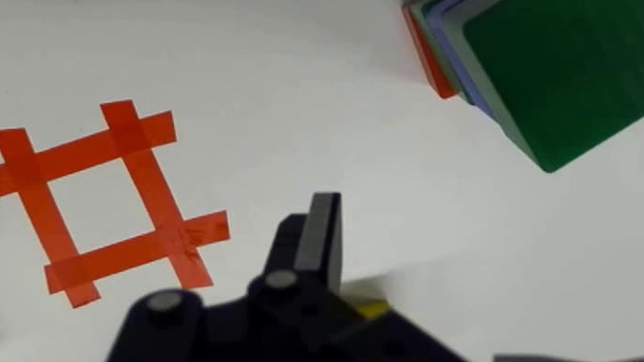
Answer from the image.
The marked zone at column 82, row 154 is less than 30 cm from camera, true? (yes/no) no
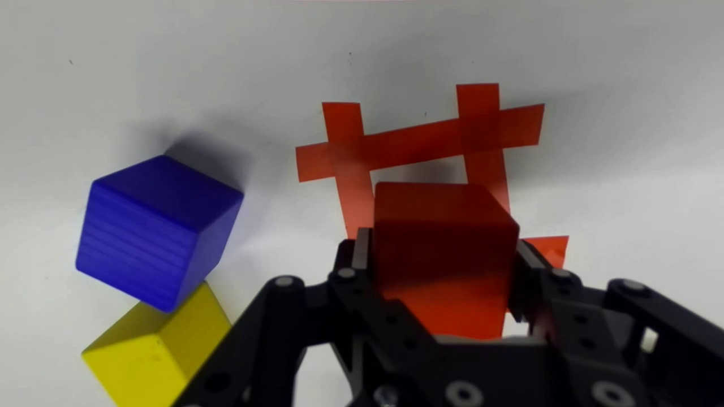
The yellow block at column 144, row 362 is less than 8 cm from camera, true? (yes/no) no
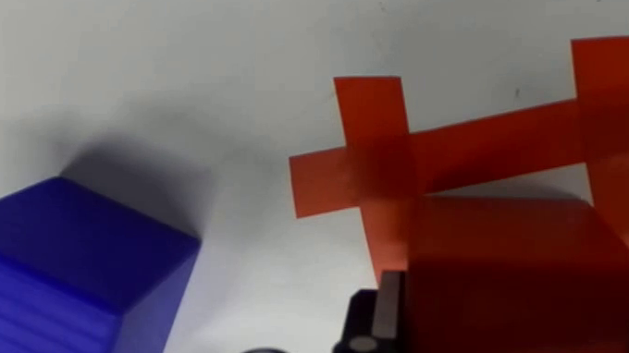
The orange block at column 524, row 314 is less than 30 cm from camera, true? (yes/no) yes
